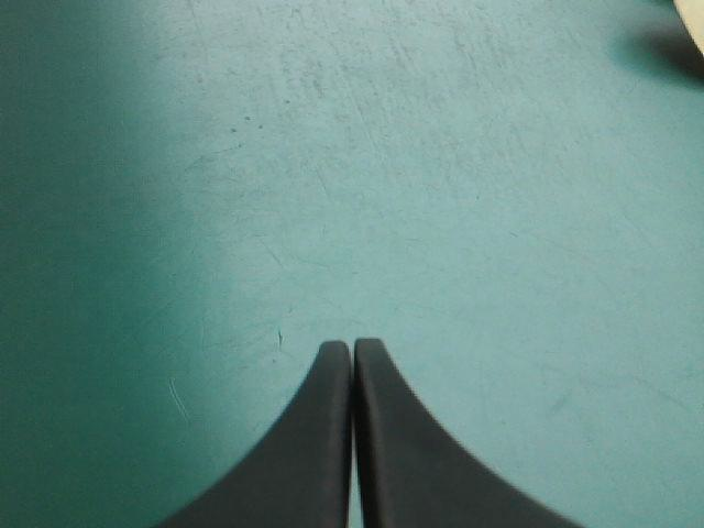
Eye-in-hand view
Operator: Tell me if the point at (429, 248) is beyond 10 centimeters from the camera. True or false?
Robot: true
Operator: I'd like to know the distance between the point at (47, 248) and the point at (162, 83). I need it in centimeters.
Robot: 12 centimeters
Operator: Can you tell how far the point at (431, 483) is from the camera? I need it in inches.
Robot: 3 inches
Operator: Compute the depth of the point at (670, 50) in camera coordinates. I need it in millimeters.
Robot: 421 millimeters
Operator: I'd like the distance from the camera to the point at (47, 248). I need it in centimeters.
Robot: 27 centimeters
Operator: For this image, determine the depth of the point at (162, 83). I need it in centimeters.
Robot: 34 centimeters
